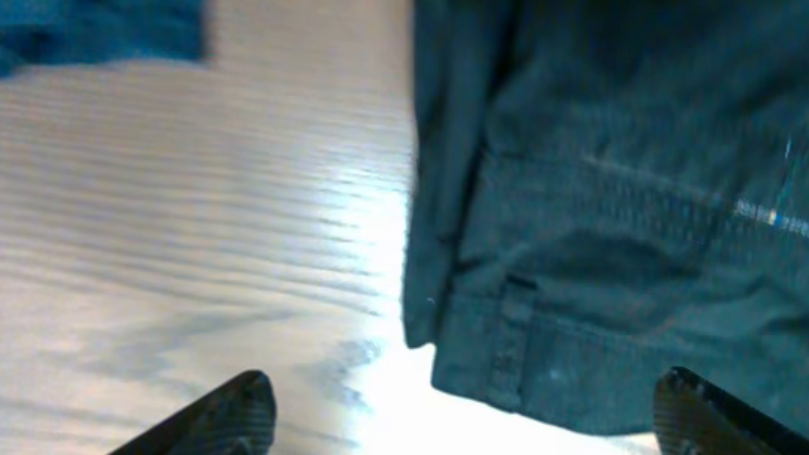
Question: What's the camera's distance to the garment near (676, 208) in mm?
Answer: 189 millimetres.

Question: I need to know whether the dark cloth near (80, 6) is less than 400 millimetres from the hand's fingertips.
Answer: Yes.

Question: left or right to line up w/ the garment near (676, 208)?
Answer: Right.

